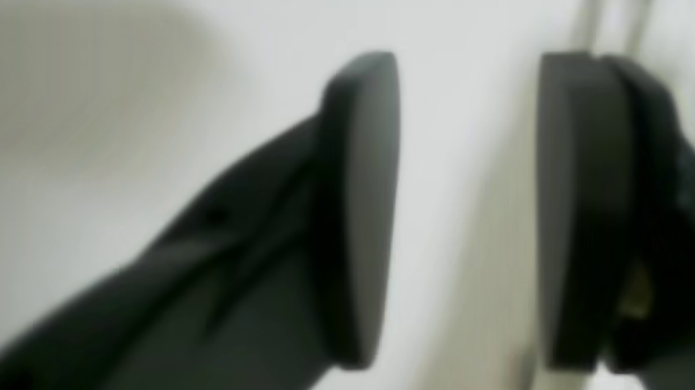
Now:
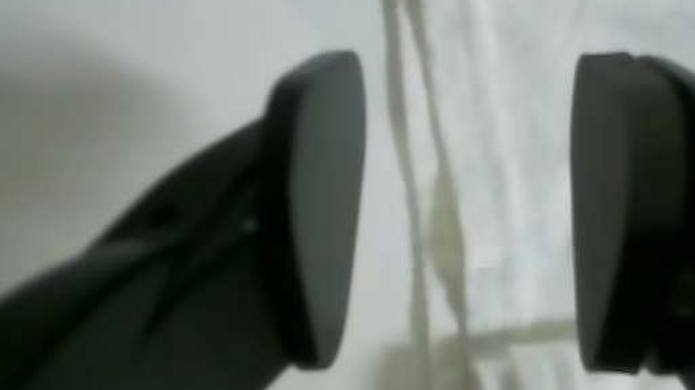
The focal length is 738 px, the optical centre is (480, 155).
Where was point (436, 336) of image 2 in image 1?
[605, 42]
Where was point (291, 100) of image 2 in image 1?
on the gripper
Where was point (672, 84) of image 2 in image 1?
on the gripper
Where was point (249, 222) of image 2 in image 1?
on the gripper
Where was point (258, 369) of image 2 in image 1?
on the gripper
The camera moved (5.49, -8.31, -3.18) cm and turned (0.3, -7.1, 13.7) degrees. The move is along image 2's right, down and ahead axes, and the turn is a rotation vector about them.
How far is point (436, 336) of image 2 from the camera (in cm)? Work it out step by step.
Match in image 1: (605, 42)
Lens distortion: small
With the camera's turn undone = (605, 42) rotated by (-0.3, 7.1, -13.7) degrees = (669, 5)
Parallax in y = 5 - 336 = -331 px
Pixels from centre = 5 - 155 = -150 px
Depth = (focal length × move down - pixels from centre × move ahead) / parallax = (738 × (-8.31) - (-150) × (-3.18)) / (-331) = (-6132.78 - 477) / (-331) = -6609.78 / (-331) = 20.0 cm
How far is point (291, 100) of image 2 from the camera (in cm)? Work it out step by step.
Match in image 1: it moves with the camera, so can't triangulate
Depth ≈ 9.5 cm
